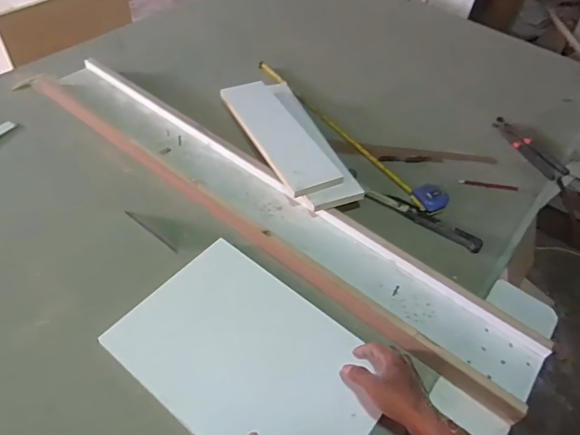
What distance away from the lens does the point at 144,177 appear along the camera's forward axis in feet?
3.085

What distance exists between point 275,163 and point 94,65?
0.618 metres

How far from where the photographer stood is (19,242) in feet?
2.156

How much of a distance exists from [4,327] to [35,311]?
0.155 ft

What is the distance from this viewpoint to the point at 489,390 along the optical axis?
2.234 ft

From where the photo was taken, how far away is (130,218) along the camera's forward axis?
867 millimetres

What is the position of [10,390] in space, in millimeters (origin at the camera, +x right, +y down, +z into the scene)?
(-364, 225, 576)

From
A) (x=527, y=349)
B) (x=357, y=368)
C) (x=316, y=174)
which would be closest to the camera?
(x=357, y=368)

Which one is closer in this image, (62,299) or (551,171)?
(62,299)

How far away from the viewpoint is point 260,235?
834mm

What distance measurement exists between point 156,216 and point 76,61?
2.154 ft

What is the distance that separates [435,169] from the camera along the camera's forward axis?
1040 mm

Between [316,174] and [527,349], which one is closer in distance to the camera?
[527,349]

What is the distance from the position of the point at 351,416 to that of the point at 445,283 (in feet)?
0.980

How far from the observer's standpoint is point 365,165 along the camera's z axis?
1.035 meters

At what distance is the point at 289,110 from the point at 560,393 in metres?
1.453

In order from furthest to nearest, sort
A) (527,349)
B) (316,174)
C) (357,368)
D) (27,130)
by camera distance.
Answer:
(27,130) > (316,174) > (527,349) > (357,368)

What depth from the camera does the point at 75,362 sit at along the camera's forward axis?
2.146 feet

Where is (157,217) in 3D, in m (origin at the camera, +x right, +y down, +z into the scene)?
(-0.262, 0.001, 0.883)

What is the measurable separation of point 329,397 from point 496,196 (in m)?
0.612

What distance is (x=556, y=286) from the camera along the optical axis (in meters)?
1.949

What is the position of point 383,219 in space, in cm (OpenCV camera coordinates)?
(19.7, 0.4, 94.5)

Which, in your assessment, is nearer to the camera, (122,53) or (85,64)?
(85,64)
